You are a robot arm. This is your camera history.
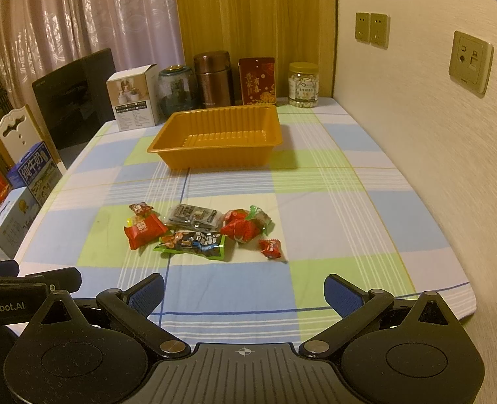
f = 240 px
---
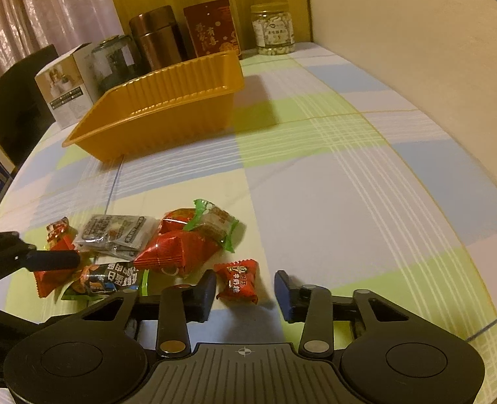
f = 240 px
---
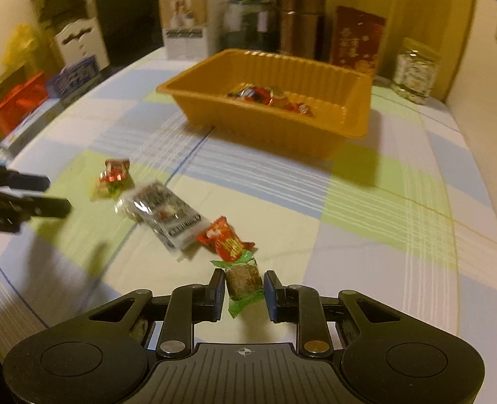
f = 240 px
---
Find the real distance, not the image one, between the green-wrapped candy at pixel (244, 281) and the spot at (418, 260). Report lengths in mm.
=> 187mm.
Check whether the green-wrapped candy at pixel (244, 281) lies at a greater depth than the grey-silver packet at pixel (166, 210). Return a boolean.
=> False
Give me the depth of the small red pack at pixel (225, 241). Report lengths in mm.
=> 195mm.
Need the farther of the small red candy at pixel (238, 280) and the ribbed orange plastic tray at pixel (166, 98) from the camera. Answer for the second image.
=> The ribbed orange plastic tray.
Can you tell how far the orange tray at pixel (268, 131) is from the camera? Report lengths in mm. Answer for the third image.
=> 285mm.
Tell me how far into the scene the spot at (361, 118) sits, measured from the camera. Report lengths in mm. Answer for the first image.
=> 632mm.
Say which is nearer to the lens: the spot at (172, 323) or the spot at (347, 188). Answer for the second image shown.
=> The spot at (172, 323).
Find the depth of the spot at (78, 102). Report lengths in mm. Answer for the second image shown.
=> 465mm.
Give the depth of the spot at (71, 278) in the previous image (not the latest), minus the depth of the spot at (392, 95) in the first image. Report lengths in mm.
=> -255mm.
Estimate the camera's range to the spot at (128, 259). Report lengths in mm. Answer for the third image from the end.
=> 343mm.
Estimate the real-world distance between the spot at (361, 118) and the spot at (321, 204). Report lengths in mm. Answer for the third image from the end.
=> 391mm.
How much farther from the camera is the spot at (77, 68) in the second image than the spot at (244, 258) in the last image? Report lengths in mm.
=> 254mm.
